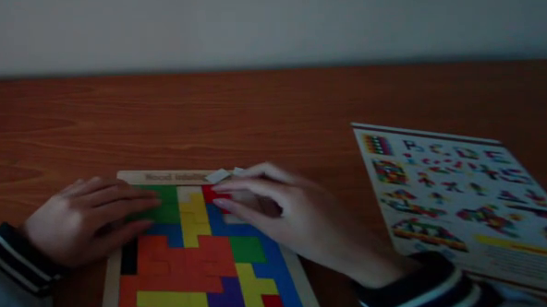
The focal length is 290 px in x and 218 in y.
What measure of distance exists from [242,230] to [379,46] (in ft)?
1.973

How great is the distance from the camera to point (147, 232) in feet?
0.971

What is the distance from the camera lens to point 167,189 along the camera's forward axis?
34.3 centimetres

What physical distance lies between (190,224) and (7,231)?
0.601ft

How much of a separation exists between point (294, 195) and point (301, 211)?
0.017 m

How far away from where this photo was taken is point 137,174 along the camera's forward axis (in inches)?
13.39

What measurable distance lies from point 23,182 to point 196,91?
14.12 inches

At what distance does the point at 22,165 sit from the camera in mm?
296

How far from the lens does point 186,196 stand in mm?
343

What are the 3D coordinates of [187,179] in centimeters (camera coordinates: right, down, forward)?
(-9.8, 4.7, 36.1)

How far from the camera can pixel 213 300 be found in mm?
279

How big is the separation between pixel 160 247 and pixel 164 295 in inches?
1.93

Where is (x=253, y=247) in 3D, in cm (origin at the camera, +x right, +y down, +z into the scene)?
(-2.2, 12.0, 32.5)

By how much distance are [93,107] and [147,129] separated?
11.9 centimetres

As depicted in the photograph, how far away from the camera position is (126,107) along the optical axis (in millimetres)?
428

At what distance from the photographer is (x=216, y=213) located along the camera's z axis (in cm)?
33.9

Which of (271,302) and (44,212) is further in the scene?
(271,302)

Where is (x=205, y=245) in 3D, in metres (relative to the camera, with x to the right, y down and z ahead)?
(-0.065, 0.122, 0.309)

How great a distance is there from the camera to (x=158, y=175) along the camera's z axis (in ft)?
1.147
